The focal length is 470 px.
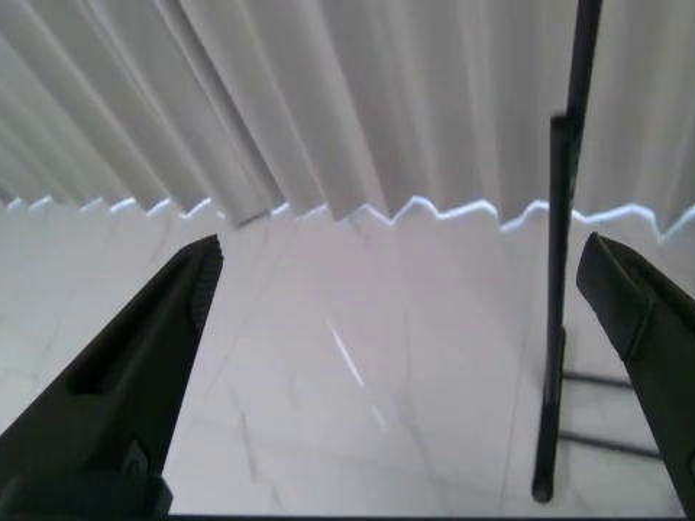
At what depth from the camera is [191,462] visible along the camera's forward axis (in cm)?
112.8

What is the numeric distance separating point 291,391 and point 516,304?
617mm

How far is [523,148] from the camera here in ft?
4.000

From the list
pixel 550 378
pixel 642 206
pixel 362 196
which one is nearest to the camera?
pixel 550 378

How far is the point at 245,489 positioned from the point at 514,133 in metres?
1.081

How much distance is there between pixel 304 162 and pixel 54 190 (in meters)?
1.216

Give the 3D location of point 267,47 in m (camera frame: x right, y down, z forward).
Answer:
(-0.194, -0.523, 1.150)

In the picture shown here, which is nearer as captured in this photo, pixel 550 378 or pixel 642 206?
pixel 550 378

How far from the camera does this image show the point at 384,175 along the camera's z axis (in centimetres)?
139.1

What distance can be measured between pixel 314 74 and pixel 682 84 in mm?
843

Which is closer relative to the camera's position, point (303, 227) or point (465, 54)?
point (465, 54)

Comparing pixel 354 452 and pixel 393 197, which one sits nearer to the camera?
pixel 354 452

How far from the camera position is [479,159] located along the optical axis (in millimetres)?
1306

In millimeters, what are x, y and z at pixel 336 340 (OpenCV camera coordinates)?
(-26, 217, 1265)

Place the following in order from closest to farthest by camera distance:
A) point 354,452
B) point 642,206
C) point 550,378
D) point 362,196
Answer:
point 550,378, point 354,452, point 642,206, point 362,196

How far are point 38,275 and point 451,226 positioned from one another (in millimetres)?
1486

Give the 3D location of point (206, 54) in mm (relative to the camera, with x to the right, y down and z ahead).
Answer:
(-371, -546, 1247)

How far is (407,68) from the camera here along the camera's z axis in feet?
3.717

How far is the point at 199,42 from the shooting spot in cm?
122.5

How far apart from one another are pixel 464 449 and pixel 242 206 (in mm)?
1071

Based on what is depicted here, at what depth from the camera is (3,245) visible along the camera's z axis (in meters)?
1.903

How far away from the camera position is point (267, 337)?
1325mm

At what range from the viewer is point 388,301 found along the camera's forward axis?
1.302 metres
